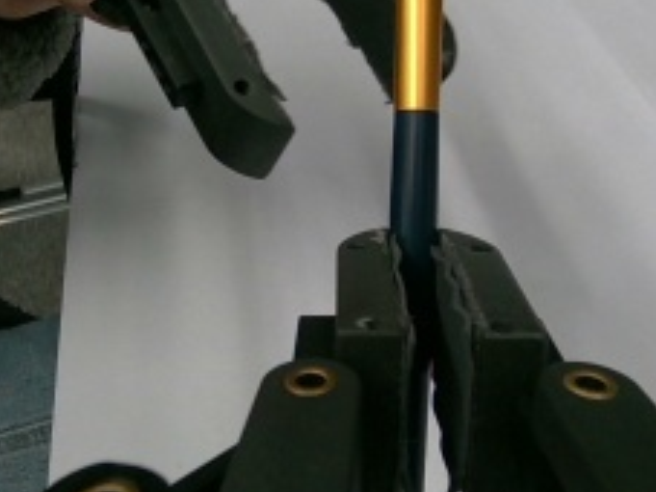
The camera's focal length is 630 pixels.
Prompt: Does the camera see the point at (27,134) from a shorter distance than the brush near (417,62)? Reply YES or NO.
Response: NO

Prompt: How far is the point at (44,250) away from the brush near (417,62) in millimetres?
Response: That's roughly 1171 mm.

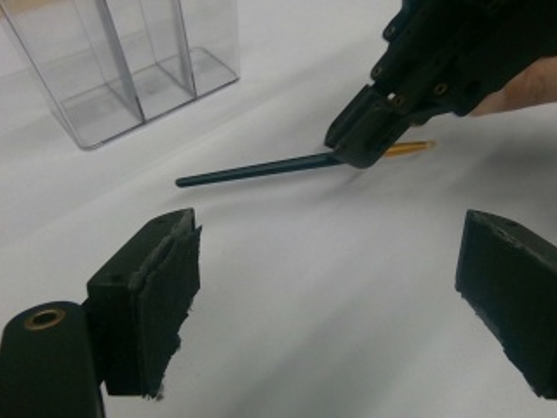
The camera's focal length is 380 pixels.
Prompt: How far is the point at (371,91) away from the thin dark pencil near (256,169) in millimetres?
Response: That's roughly 76 mm.

